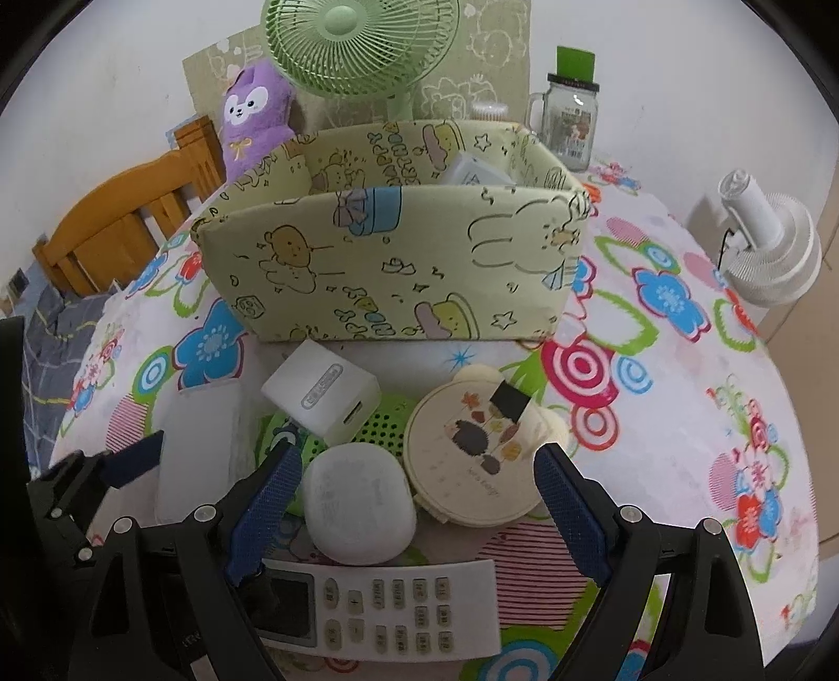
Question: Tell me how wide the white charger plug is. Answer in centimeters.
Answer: 5.1

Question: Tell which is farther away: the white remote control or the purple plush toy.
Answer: purple plush toy

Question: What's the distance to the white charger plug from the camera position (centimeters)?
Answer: 13.9

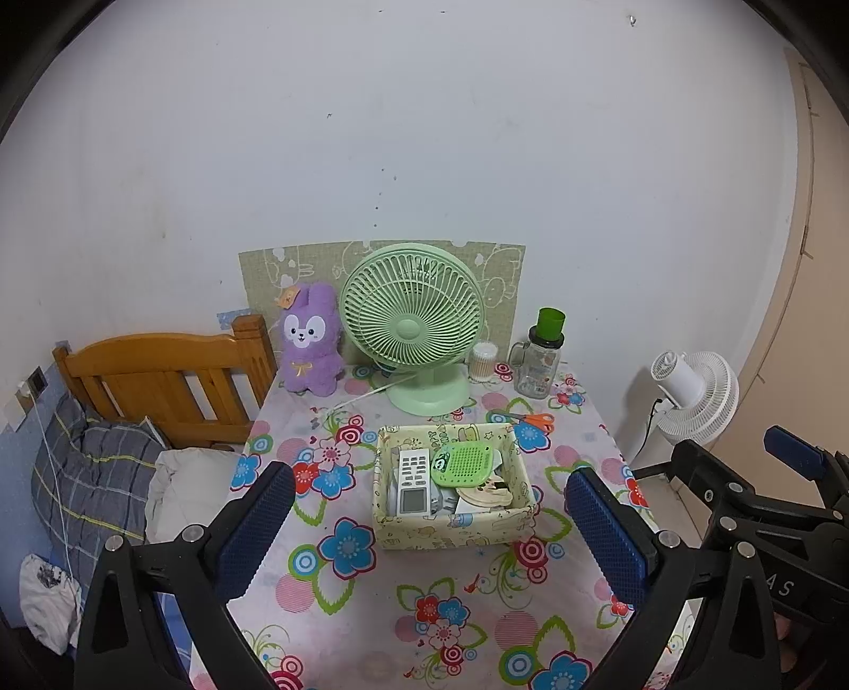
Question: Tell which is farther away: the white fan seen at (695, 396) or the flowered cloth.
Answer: white fan

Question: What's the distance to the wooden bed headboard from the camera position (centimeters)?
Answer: 68.4

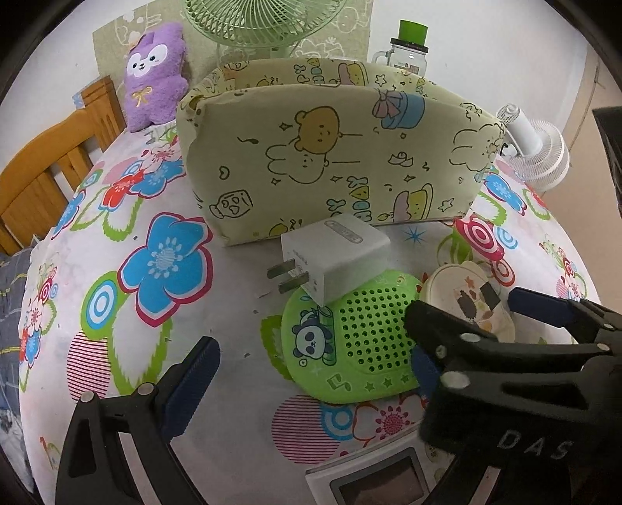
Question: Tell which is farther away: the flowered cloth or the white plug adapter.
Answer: flowered cloth

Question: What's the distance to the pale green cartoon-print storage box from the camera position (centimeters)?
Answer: 10.4

